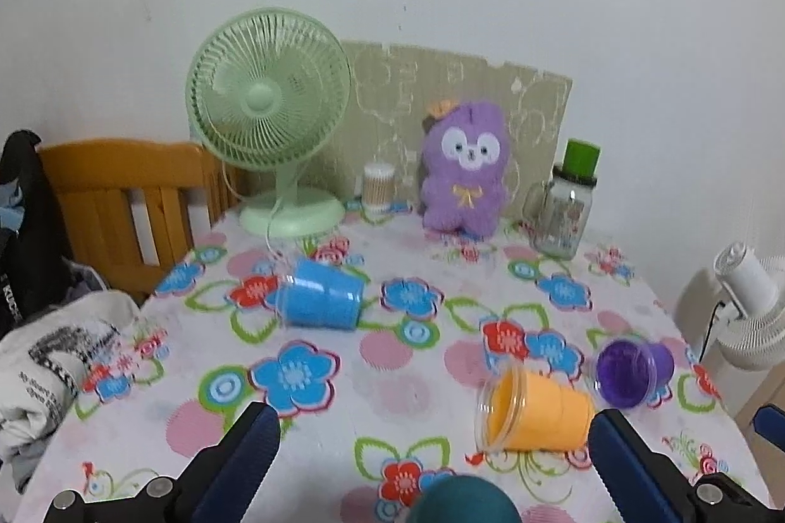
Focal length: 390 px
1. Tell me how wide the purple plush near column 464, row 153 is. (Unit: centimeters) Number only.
12.7
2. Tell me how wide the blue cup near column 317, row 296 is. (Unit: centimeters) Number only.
8.4
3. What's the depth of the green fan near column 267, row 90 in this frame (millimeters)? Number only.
381
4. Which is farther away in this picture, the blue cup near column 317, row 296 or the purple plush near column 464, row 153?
purple plush
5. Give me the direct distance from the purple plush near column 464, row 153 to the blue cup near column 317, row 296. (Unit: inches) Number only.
13.5
